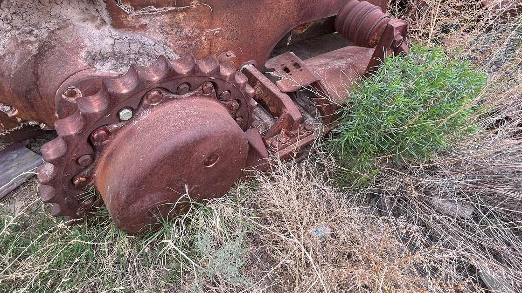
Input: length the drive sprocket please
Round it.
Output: 0.7 meters.
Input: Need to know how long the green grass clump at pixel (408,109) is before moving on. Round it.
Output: 0.7 meters.
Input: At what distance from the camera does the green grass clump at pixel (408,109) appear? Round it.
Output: 1.6 meters.
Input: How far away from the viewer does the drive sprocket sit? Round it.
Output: 1.2 meters.
